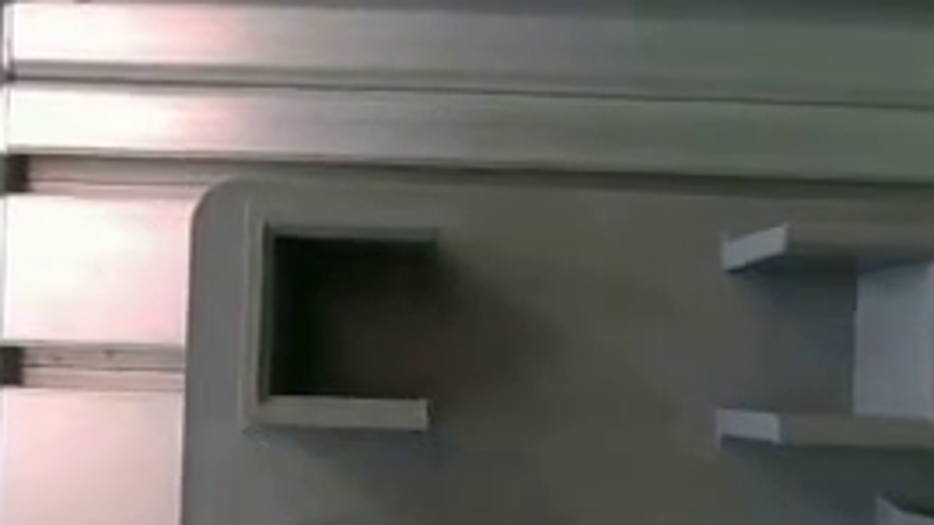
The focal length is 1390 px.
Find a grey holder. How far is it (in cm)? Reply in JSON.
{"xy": [869, 295], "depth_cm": 27.3}
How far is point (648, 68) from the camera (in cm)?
28.7
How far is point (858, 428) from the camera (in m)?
0.24
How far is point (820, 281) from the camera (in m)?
0.28
